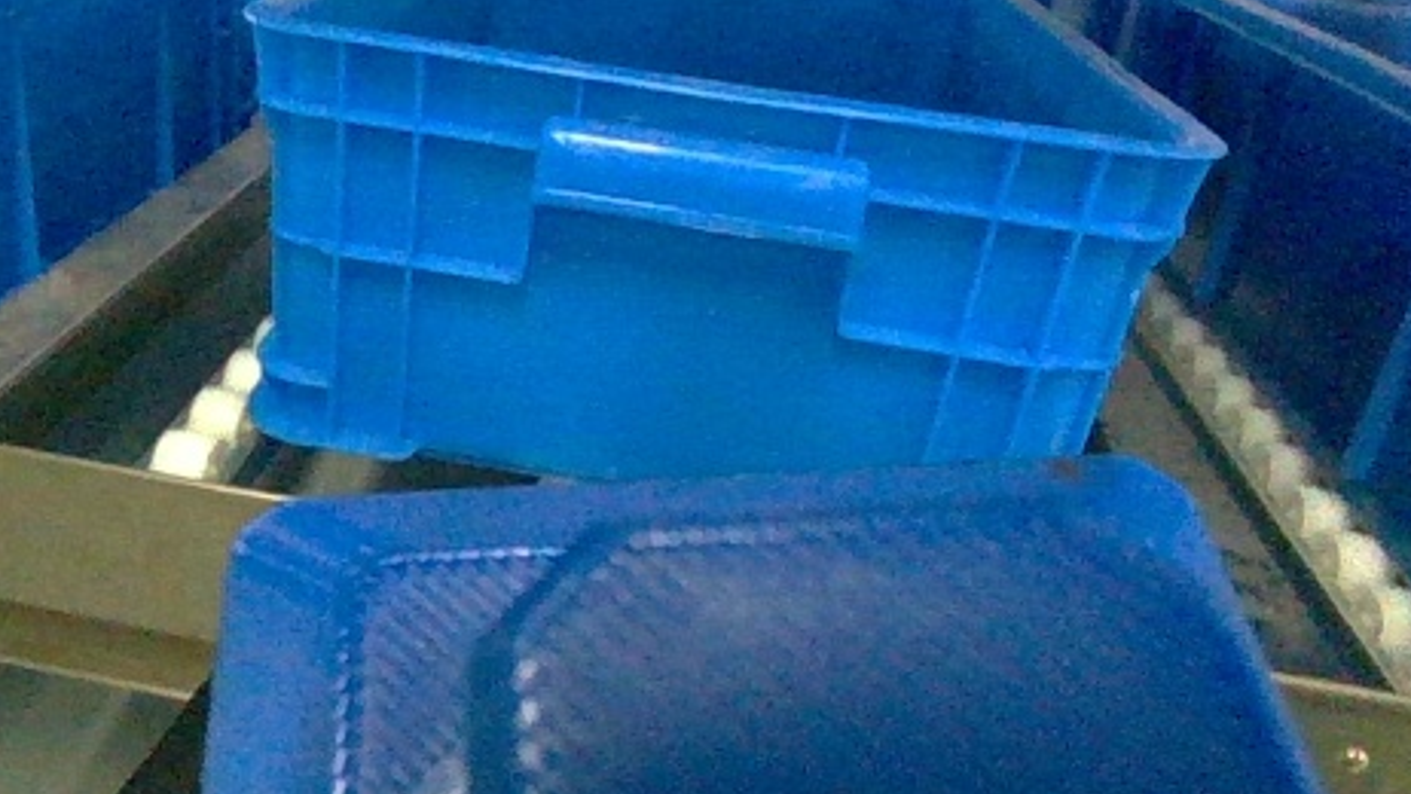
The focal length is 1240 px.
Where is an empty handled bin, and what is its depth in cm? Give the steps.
Position in the image: (713, 212)
Edge pixels: (276, 161), (1164, 250)
Span in the image = sqrt((1164 - 276)^2 + (250 - 161)^2) = 892 px
Actual span ≈ 29.4 cm
Distance = focal length * actual span / span in the image = 1240 * 29.4 / 892 = 40.9 cm
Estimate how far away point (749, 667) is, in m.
0.075
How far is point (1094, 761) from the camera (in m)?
0.070
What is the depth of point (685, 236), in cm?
41.2
